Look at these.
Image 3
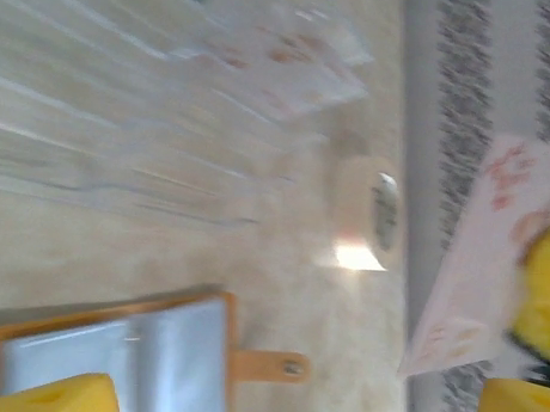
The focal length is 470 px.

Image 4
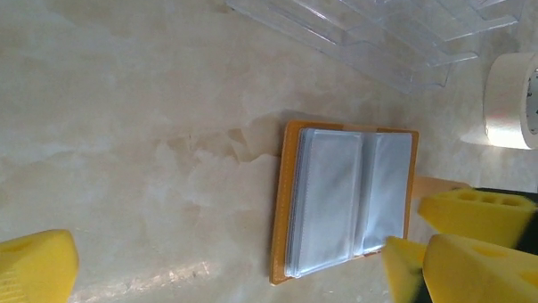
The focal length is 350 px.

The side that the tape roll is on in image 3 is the right.
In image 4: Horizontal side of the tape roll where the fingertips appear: left
